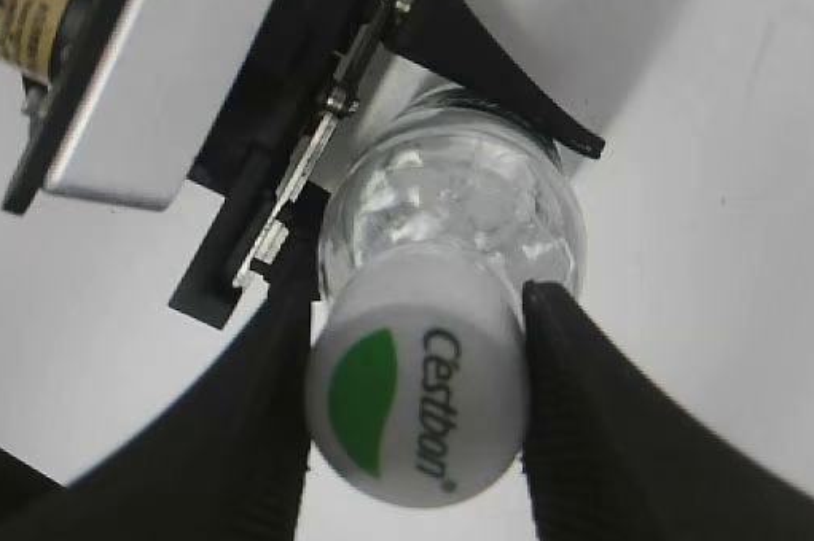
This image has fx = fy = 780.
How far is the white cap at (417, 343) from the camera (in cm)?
10.8
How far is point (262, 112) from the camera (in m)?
0.201
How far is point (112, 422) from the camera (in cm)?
32.8
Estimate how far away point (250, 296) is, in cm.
30.4
